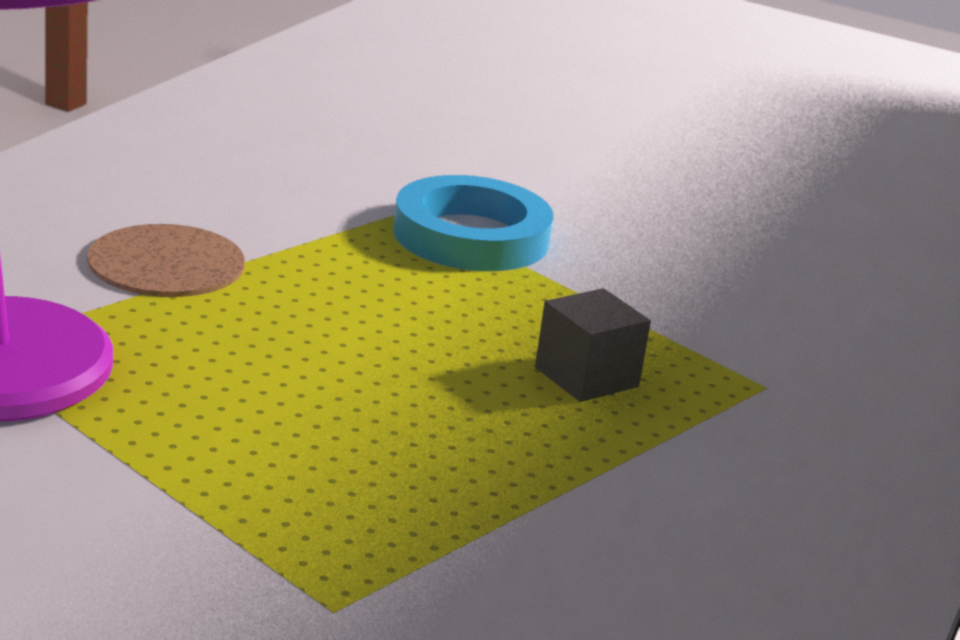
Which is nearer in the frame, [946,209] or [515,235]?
[515,235]

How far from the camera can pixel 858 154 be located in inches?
59.07

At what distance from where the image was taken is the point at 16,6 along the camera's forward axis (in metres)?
0.843

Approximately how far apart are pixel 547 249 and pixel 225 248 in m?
0.232

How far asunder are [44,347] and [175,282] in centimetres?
14.0

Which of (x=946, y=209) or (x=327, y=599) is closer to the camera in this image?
(x=327, y=599)

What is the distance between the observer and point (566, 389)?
106.4 centimetres

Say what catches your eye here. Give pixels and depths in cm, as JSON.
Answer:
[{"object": "cube", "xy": [592, 344], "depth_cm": 103.8}]

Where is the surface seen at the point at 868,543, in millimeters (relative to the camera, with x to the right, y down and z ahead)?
(215, 124, 953)

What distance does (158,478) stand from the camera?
0.928 metres

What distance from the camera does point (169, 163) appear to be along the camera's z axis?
1309 millimetres

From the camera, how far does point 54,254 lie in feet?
3.777

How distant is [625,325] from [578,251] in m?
0.211

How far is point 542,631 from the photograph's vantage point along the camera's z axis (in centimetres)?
84.9

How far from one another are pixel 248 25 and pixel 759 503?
3.787 meters

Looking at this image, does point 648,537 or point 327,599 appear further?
point 648,537

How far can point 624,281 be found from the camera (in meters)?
1.217

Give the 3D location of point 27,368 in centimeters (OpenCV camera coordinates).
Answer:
(-25.8, 2.8, 97.9)
